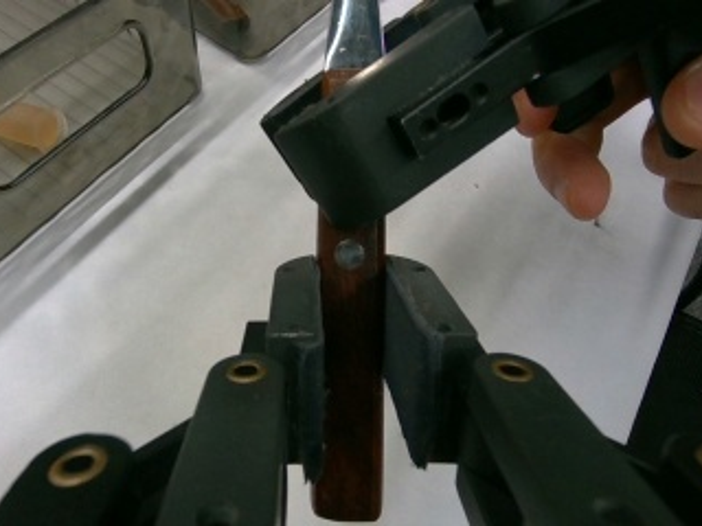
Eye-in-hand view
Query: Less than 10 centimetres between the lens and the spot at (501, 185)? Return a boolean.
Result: false
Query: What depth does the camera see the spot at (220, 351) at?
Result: approximately 18.5 centimetres
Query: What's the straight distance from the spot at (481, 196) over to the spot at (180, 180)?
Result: approximately 14.6 centimetres
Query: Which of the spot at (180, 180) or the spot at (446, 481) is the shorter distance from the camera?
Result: the spot at (446, 481)
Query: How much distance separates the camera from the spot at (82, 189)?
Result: approximately 20.4 centimetres
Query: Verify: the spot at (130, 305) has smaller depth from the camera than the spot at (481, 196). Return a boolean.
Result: true
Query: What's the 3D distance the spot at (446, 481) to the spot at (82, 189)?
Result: approximately 19.4 centimetres
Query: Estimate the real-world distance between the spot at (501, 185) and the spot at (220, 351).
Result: approximately 16.0 centimetres
